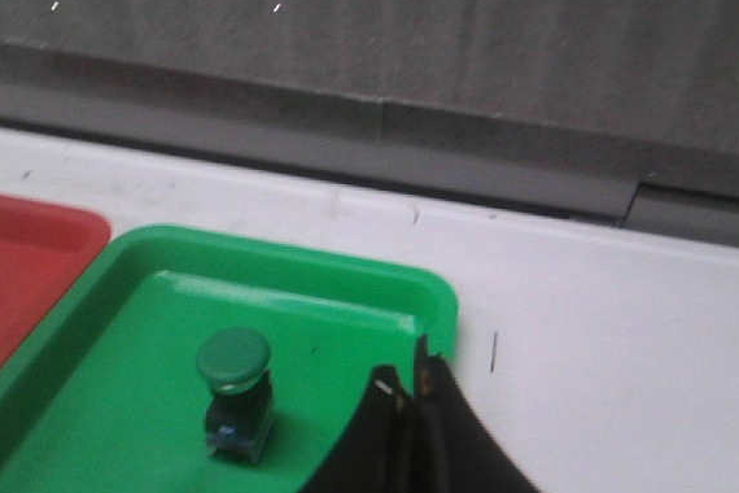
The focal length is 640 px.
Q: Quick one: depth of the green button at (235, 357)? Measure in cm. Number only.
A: 33.7
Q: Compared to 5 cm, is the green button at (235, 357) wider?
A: No
